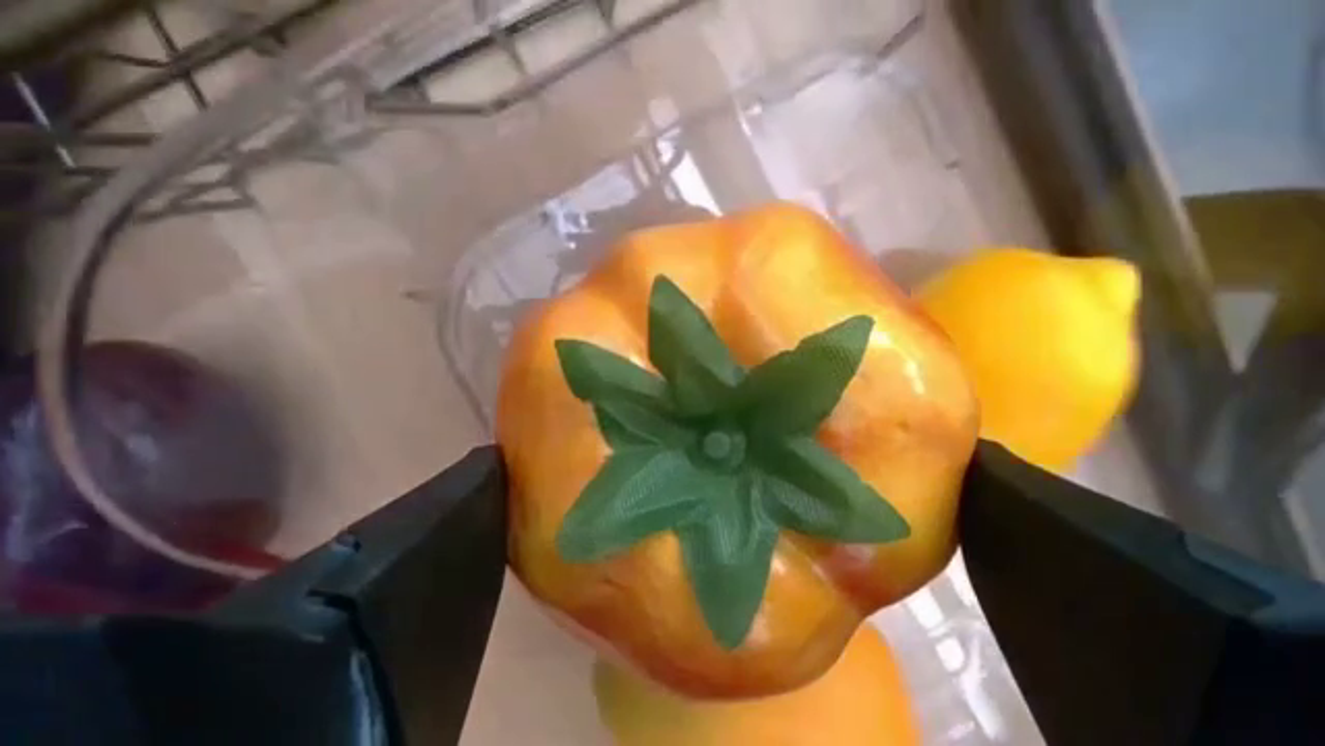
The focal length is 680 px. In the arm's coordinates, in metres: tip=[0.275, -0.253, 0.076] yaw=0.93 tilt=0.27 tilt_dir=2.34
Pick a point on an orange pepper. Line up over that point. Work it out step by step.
Orange pepper: at (735, 477)
Where the gripper would land: (731, 488)
Offset right in the image: about -0.002 m
Offset up in the image: about 0.006 m
Image right, in the arm's axes = (cos(yaw), sin(yaw)) = (cos(0.93), sin(0.93)) = (0.598, 0.802)
Image up, in the arm's axes = (-sin(yaw), cos(yaw)) = (-0.802, 0.598)
Move = offset right * image right + offset up * image up = -0.002 * (0.598, 0.802) + 0.006 * (-0.802, 0.598) = (-0.006, 0.002) m
Target = tip + move = (0.275, -0.253) + (-0.006, 0.002) = (0.269, -0.251) m
Length of the move = sqrt((-0.006)^2 + 0.002^2) = 0.006 m
Already lined up (within 0.02 m)? 0.006 < 0.02, so yes
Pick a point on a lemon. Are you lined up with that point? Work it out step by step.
Lemon: at (1036, 353)
Where the gripper would land: (731, 488)
Offset right in the image: about 0.072 m
Offset up in the image: about 0.020 m
Image right, in the arm's axes = (cos(yaw), sin(yaw)) = (cos(0.93), sin(0.93)) = (0.598, 0.802)
Image up, in the arm's axes = (-sin(yaw), cos(yaw)) = (-0.802, 0.598)
Move = offset right * image right + offset up * image up = 0.072 * (0.598, 0.802) + 0.020 * (-0.802, 0.598) = (0.027, 0.070) m
Target = tip + move = (0.275, -0.253) + (0.027, 0.070) = (0.302, -0.183) m
Length of the move = sqrt(0.027^2 + 0.070^2) = 0.075 m
Lined up (within 0.02 m)? 0.075 >= 0.02, so no
